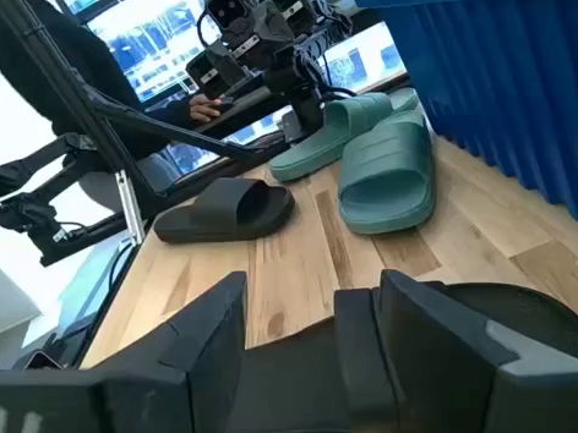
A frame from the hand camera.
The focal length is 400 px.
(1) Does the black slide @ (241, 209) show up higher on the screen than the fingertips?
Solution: Yes.
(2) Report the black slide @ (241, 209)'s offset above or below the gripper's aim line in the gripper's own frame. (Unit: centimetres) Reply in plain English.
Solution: In the gripper frame, the vertical correction needed to align with the black slide @ (241, 209) is 12 centimetres down.
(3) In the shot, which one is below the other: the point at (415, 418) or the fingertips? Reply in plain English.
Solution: The point at (415, 418) appears below the fingertips in the shot.
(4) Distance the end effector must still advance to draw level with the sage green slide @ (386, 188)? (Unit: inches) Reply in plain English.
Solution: Only counting the approach direction, the sage green slide @ (386, 188) is forward of the fingertip plane by 12 inches.
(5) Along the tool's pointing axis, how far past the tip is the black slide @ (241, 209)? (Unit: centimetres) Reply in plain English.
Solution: The forward offset of the black slide @ (241, 209) from the gripper's fingertips along the gripper's axis is 41 centimetres.
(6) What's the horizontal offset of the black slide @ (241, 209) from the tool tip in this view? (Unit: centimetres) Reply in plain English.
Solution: The TCP must translate sideways to align with the black slide @ (241, 209), by 6 centimetres left.
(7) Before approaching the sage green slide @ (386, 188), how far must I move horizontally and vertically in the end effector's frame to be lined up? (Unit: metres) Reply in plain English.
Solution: To center the sage green slide @ (386, 188) on the tool axis, the gripper moves 0.10 metres right and 0.06 metres down.
